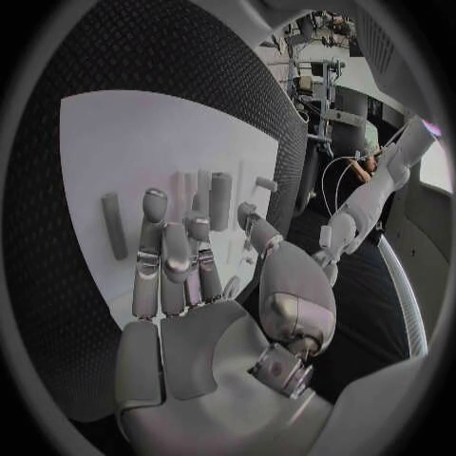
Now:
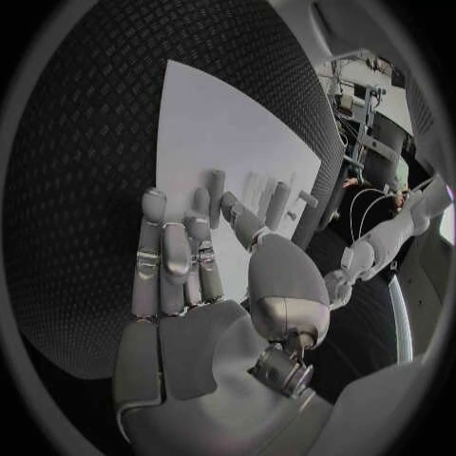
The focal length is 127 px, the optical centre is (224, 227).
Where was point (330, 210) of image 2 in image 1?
[305, 191]
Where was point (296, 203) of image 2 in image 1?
[255, 192]
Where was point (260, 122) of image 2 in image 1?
[179, 114]
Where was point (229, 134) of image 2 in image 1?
[140, 140]
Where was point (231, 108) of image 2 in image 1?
[137, 113]
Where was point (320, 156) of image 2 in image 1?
[277, 137]
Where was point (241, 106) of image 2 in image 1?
[150, 106]
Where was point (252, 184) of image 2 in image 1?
[184, 185]
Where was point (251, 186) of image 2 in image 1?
[184, 187]
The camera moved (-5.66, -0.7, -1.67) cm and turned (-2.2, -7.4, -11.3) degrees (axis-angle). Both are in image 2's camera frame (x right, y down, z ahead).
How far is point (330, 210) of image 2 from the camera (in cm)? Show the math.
Same point in image 1: (305, 191)
Lens distortion: too large to triangulate
Depth by eye ≈ 111.6 cm
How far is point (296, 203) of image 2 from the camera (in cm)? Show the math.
Same point in image 1: (255, 192)
Lens distortion: too large to triangulate
Depth by eye ≈ 28.1 cm
